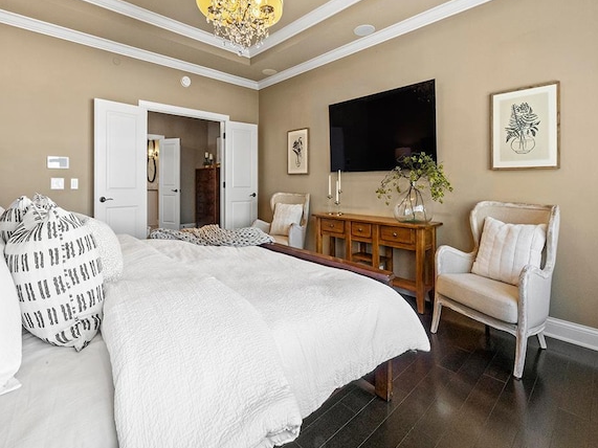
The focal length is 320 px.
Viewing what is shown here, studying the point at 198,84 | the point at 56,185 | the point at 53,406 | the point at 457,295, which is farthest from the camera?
the point at 198,84

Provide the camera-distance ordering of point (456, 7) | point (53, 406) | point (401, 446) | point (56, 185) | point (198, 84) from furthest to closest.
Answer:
point (198, 84) > point (56, 185) > point (456, 7) > point (401, 446) > point (53, 406)

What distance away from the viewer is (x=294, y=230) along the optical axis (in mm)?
4163

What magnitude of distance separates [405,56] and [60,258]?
356 cm

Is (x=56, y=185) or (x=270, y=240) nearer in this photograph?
(x=270, y=240)

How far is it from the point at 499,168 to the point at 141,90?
410cm

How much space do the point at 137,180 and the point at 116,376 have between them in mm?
3699

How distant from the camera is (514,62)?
2668 millimetres

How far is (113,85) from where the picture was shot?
3.88 metres

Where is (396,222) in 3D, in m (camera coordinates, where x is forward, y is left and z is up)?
(3.12, -0.94, 0.01)

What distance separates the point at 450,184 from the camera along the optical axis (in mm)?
3099

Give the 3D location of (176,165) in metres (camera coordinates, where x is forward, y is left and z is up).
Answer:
(6.93, 2.61, 1.24)

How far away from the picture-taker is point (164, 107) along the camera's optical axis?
4286 millimetres

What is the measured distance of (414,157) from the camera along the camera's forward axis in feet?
10.4

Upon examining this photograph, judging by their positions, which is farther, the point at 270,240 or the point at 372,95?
the point at 372,95

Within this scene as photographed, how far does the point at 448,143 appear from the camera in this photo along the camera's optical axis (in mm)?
3098

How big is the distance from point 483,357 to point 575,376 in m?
0.50

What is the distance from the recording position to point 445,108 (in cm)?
311

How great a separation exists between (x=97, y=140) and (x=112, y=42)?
1.17m

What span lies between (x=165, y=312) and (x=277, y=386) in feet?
1.34

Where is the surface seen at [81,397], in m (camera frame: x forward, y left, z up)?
(0.77, 0.52, -0.41)

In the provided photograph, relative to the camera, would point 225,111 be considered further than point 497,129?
Yes

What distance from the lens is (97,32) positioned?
3.55m
